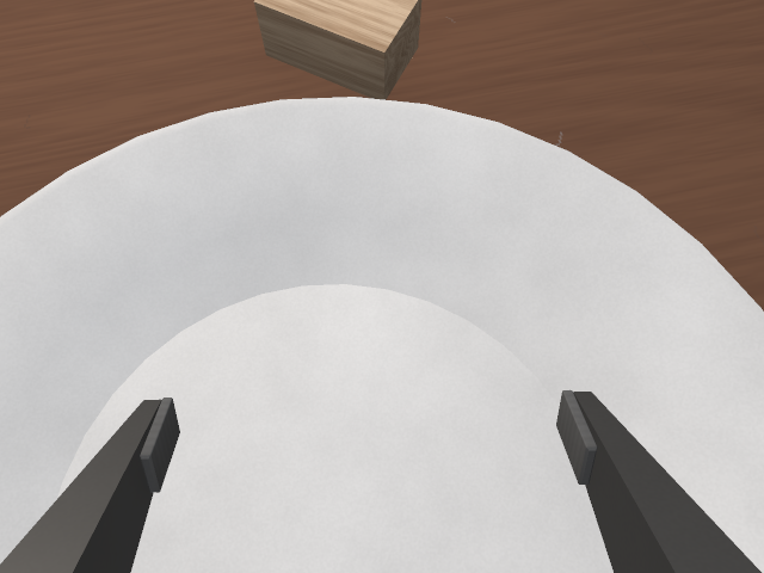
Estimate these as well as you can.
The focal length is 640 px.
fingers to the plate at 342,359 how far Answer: That's about 3.3 cm.
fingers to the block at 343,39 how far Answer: That's about 11.6 cm.
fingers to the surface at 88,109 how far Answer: That's about 14.7 cm.
